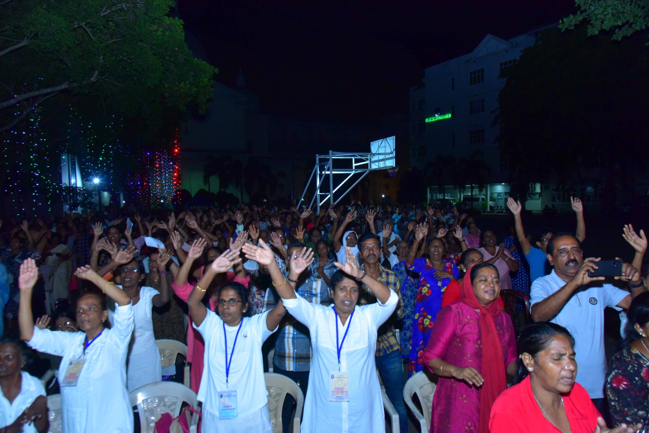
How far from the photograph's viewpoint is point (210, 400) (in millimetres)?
2793

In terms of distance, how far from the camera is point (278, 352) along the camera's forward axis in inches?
149

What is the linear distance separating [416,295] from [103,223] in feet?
32.3

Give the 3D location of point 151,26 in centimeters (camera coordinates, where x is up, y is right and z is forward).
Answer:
(401, -365, 909)

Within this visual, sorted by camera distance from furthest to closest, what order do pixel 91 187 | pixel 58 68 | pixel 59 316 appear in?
pixel 91 187 > pixel 58 68 > pixel 59 316

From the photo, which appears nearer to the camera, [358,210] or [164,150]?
[358,210]

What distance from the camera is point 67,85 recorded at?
350 inches

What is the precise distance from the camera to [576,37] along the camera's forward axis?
615 inches

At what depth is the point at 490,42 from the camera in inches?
1447

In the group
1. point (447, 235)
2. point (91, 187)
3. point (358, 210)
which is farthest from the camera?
point (91, 187)

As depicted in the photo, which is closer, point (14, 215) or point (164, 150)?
point (14, 215)

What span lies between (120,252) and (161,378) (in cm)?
120

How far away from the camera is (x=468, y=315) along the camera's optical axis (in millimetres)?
2727

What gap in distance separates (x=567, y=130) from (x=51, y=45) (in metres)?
16.3

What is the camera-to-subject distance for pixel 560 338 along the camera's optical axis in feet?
6.77

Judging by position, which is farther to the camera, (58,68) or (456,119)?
(456,119)

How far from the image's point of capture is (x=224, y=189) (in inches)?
1575

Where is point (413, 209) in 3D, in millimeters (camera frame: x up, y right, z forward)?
(256, 3303, 15984)

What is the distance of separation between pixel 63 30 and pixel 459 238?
7503 mm

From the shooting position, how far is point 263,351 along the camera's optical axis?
15.9ft

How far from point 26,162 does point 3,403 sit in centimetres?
1197

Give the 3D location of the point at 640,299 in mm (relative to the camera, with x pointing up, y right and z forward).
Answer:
(-440, 1680, 2293)

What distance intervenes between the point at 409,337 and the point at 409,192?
122 ft
